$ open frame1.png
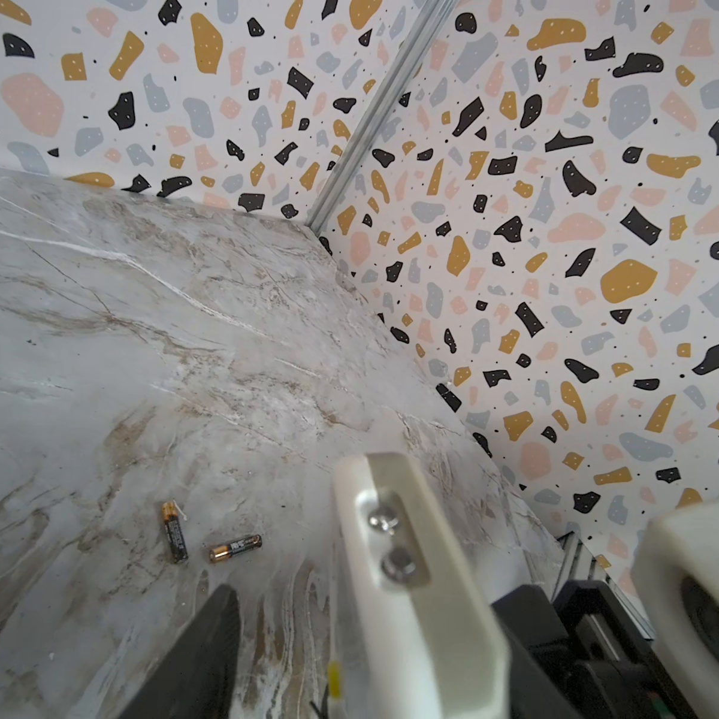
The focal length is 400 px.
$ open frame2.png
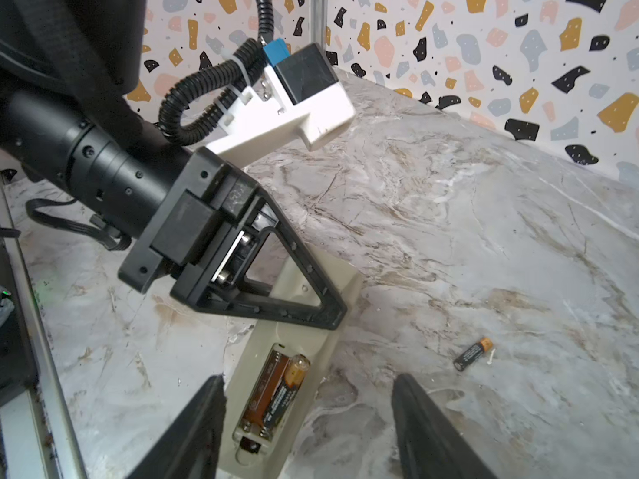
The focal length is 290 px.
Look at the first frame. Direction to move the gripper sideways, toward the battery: left.
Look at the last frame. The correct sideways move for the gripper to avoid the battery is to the left.
